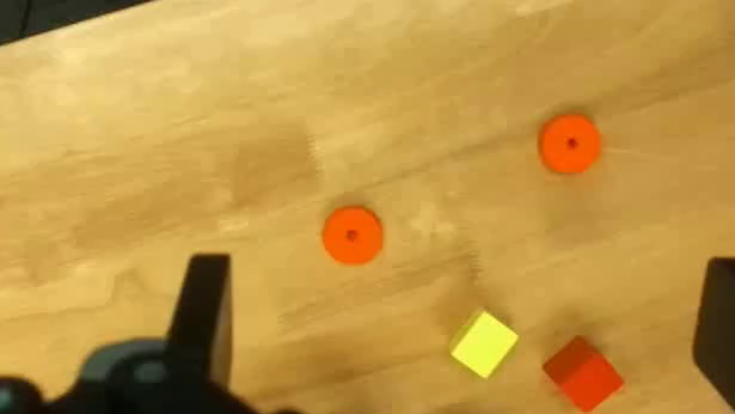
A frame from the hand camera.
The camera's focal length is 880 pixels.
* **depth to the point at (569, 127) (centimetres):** 55
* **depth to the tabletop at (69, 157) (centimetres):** 53
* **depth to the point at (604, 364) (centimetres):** 56
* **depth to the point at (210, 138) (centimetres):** 54
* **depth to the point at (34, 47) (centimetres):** 51
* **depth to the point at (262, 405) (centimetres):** 57
